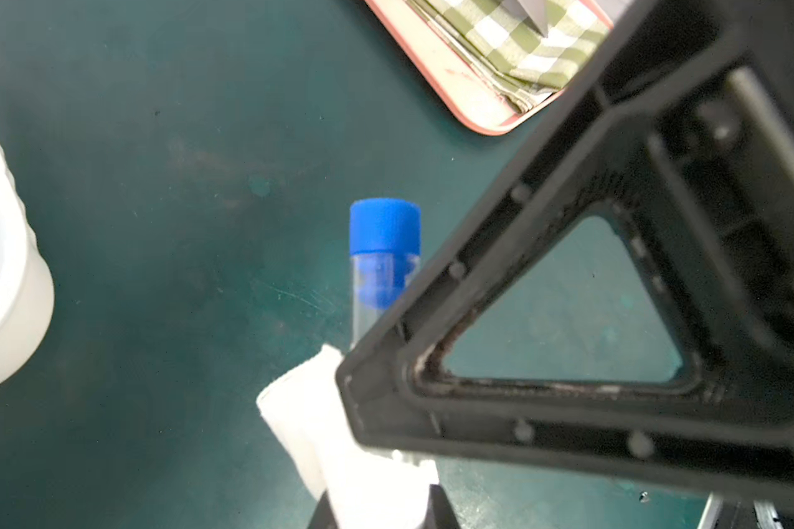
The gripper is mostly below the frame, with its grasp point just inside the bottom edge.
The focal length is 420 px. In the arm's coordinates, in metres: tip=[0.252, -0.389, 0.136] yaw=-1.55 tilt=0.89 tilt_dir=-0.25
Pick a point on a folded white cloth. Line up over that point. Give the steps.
Folded white cloth: at (370, 523)
Spot straight below the gripper: (379, 518)
Error right in the picture ≈ -0.006 m
Error up in the picture ≈ 0.001 m
Picture right, in the arm's axes = (cos(yaw), sin(yaw)) = (cos(-1.55), sin(-1.55)) = (0.021, -1.000)
Picture up, in the arm's axes = (-sin(yaw), cos(yaw)) = (1.000, 0.021)
Move = error right × picture right + error up × picture up = -0.006 × (0.021, -1.000) + 0.001 × (1.000, 0.021) = (0.001, 0.006) m
Goal = tip + move = (0.252, -0.389) + (0.001, 0.006) = (0.253, -0.383) m
Distance to move = √(0.001² + 0.006²) = 0.006 m
Already lined up (within 0.02 m)? 0.006 < 0.02, so yes
